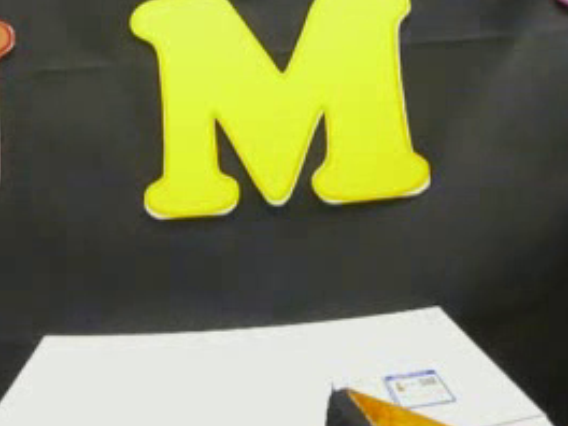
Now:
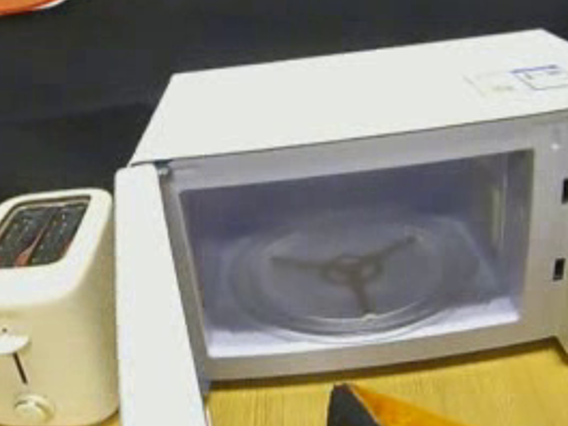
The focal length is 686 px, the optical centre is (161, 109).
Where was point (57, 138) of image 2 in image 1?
out of view
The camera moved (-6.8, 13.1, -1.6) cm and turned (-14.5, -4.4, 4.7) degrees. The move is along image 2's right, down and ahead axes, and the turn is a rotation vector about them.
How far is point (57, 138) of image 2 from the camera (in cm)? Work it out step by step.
Same point in image 1: out of view, so can't triangulate
Depth by eye ≈ 87.2 cm
